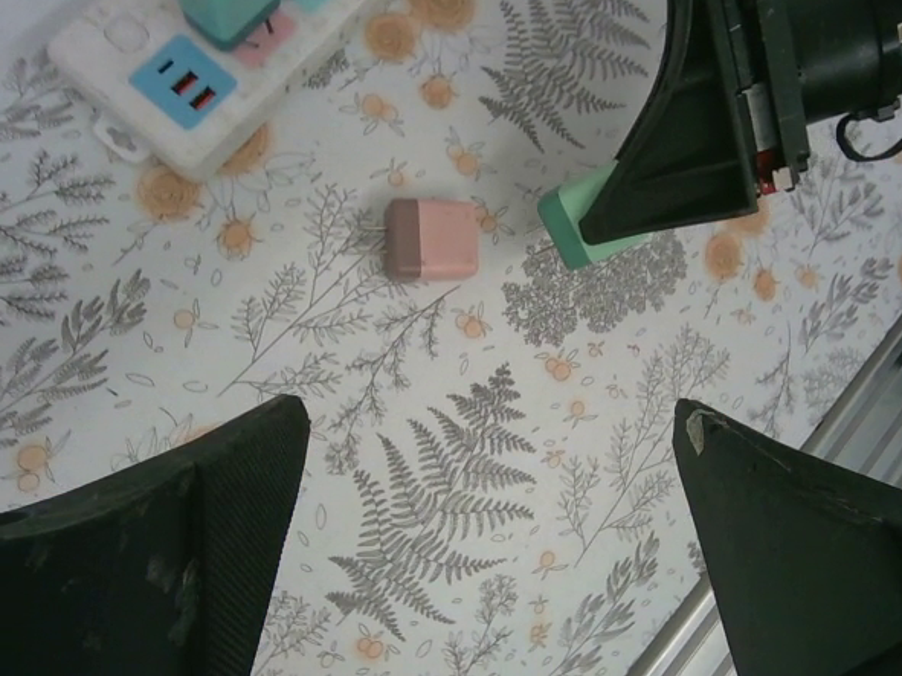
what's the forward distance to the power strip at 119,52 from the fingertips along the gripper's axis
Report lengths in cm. 18.5 cm.
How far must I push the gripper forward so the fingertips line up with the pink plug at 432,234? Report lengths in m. 0.157 m.
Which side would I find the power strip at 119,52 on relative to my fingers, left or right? Left.
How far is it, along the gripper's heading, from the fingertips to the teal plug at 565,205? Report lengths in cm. 15.6 cm.
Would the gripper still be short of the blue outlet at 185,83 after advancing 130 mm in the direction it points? Yes.
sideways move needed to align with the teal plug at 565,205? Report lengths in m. 0.037 m to the right.
